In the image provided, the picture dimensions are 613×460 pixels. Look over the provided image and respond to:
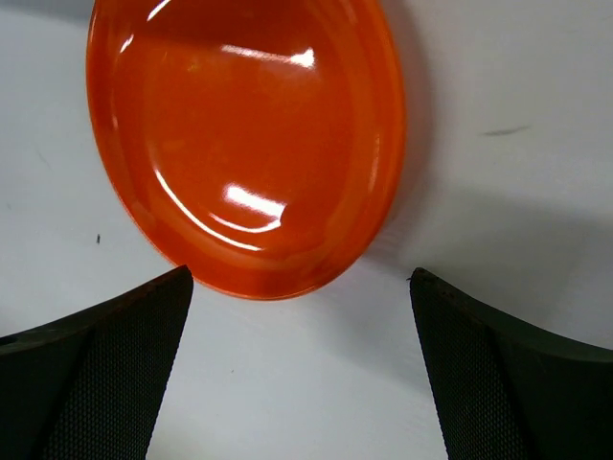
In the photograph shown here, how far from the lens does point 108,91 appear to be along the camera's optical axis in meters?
0.18

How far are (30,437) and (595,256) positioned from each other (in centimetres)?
15.3

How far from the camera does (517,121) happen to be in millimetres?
116

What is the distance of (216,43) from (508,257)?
0.451 ft

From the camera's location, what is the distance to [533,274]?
0.423 ft

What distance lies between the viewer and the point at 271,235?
0.557ft

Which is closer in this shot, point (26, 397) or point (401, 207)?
point (26, 397)

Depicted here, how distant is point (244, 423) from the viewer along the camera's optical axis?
234 mm

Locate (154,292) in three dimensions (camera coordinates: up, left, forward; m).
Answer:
(-0.020, 0.050, 0.116)

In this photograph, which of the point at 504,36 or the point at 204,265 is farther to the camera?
the point at 204,265

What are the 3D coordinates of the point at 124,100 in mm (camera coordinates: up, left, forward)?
(61, 91, 178)

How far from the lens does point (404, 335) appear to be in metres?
0.16

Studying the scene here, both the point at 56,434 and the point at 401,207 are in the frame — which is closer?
the point at 56,434

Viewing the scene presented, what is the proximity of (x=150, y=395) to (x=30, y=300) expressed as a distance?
272mm

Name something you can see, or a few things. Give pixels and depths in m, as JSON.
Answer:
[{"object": "orange plate", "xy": [239, 144], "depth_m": 0.162}]

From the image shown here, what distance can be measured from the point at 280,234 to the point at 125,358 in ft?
0.27

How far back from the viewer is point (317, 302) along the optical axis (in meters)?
0.17

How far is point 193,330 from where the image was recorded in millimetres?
224
